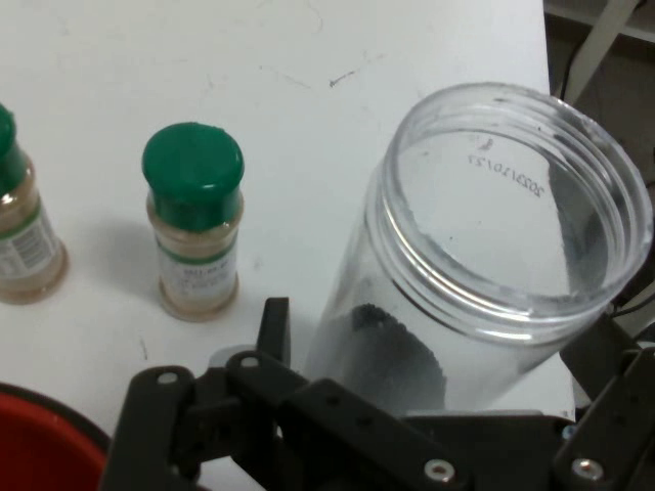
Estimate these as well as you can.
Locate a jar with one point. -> (492, 297)
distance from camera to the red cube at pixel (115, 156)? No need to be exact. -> I don't see a red cube.
